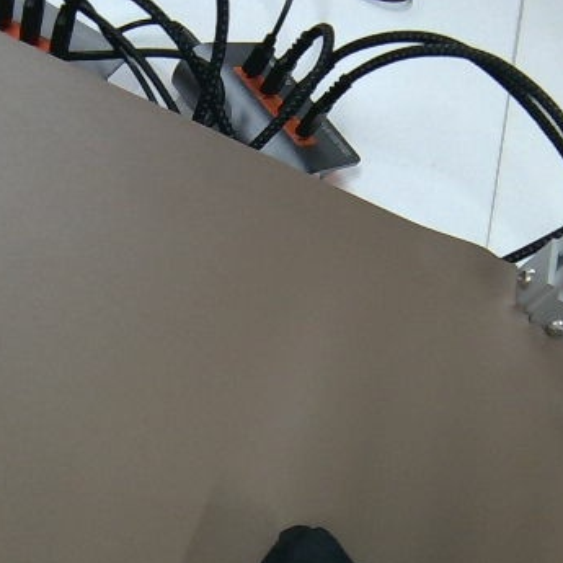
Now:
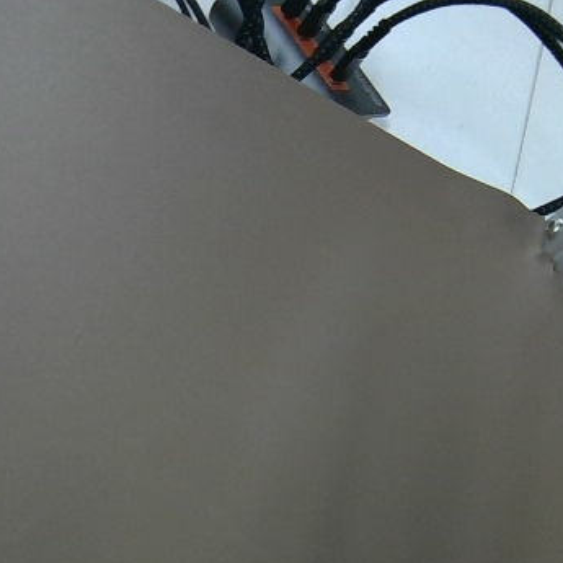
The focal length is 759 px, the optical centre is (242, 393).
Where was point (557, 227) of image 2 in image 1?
[529, 277]
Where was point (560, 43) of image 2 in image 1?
[522, 87]
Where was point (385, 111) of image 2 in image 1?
[356, 160]
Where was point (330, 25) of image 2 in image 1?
[294, 79]
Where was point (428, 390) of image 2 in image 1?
[408, 457]
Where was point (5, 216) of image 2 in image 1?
out of view
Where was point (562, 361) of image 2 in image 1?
[544, 412]
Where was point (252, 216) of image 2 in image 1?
[219, 294]
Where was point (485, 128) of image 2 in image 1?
[458, 165]
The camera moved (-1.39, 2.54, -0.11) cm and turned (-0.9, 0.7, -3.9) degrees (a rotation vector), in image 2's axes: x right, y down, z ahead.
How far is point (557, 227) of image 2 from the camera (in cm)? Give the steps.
In image 1: (529, 277)
Lens distortion: small
Without the rotation = (529, 277) rotated by (0.9, -0.7, 3.9) degrees = (527, 285)
Disparity in y = 285 - 227 = 58 px
Pixels from centre = 285 - 393 = -108 px
Depth = (focal length * move down - pixels from centre * move ahead) / disparity = (759 * 2.54 - (-108) * (-0.11)) / 58 = (1927.86 - 11.88) / 58 = 1915.98 / 58 = 33.0 cm
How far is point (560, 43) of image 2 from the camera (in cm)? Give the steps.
In image 1: (522, 87)
Lens distortion: small
Without the rotation = (522, 87) rotated by (0.9, -0.7, 3.9) degrees = (534, 94)
Disparity in y = 94 - 43 = 51 px
Pixels from centre = 94 - 393 = -299 px
Depth = (focal length * move down - pixels from centre * move ahead) / disparity = (759 * 2.54 - (-299) * (-0.11)) / 51 = (1927.86 - 32.89) / 51 = 1894.97 / 51 = 37.2 cm
